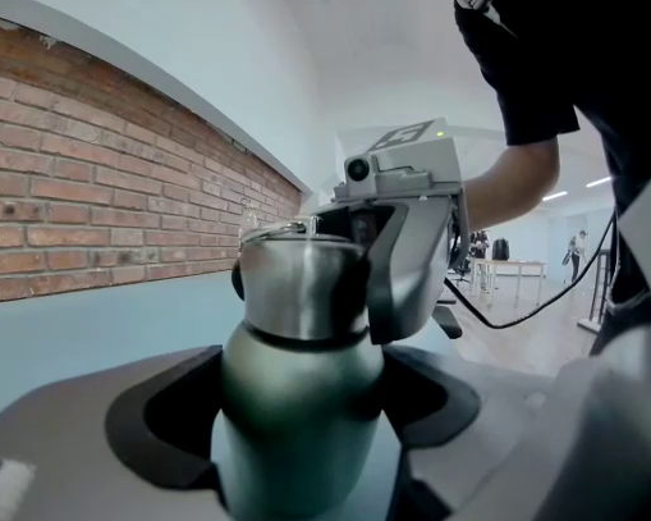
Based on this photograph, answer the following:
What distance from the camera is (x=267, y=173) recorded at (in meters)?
1.15

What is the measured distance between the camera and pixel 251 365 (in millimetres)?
77

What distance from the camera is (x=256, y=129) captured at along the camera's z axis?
77.5 cm

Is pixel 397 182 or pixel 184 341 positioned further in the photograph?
pixel 184 341

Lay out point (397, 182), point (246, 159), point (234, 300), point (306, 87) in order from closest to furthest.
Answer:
point (397, 182), point (234, 300), point (246, 159), point (306, 87)

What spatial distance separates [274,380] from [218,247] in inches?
33.42

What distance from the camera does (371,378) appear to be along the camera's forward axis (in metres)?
0.08

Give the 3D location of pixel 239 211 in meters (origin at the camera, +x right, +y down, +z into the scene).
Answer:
(-0.436, -0.252, 0.915)

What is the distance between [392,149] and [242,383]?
0.18 m

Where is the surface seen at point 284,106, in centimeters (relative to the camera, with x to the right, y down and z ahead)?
(-23.8, -97.9, 101.8)

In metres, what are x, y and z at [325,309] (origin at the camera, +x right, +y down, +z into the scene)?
(0.000, 0.020, 0.078)

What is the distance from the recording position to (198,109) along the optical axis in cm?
50.6

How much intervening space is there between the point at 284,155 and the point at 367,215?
3.803 ft

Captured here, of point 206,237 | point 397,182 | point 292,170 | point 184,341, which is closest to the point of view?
point 397,182

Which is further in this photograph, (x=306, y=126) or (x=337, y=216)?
(x=306, y=126)

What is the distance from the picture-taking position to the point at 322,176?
1687 mm

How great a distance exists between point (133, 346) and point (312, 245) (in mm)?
287

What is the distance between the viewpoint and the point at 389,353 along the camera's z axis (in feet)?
0.32

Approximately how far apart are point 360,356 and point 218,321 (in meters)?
0.29

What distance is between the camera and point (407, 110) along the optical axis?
1513mm

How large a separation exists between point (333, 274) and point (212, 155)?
90.6 centimetres

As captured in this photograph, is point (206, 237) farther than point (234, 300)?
Yes

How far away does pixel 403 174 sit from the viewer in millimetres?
126
